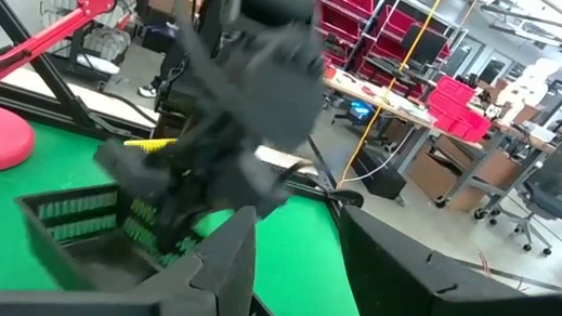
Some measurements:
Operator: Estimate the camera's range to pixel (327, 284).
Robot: 55.4 cm
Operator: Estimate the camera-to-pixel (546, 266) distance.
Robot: 361.2 cm
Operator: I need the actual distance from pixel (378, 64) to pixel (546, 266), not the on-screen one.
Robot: 270.5 cm
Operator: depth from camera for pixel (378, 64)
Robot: 408.2 cm
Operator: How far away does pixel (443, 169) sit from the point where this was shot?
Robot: 381.5 cm
